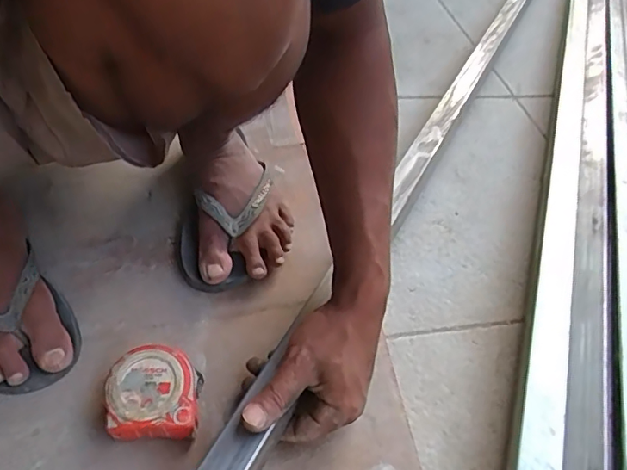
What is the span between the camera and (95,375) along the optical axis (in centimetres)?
45.8

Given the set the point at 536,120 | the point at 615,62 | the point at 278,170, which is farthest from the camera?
the point at 615,62

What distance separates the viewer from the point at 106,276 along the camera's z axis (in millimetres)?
531

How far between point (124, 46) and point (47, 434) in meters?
0.343

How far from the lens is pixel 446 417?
0.471 meters

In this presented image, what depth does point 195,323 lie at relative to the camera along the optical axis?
49.9 cm

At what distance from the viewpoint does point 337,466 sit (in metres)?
0.420

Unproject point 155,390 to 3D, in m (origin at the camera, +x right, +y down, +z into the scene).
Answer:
(-0.129, 0.127, 0.413)

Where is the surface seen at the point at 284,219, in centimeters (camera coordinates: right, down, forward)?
(-3.1, -1.6, 55.3)

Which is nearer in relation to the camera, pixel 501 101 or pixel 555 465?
pixel 555 465

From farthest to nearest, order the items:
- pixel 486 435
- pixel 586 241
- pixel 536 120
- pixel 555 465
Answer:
pixel 536 120
pixel 586 241
pixel 486 435
pixel 555 465

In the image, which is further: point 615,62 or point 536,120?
point 615,62

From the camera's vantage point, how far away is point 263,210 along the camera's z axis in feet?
1.789

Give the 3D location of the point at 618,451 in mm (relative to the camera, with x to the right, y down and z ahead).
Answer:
(240, 171, 415)

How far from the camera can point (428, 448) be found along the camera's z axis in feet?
1.470

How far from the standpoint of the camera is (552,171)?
0.685 metres

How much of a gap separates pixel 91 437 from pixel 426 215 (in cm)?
43.6

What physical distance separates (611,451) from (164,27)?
43.6 centimetres

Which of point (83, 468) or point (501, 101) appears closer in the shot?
point (83, 468)

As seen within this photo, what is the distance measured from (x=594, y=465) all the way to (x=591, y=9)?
959mm

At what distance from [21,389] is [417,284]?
1.300 feet

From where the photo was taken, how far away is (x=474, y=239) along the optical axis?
0.624m

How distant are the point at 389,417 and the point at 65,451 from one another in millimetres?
274
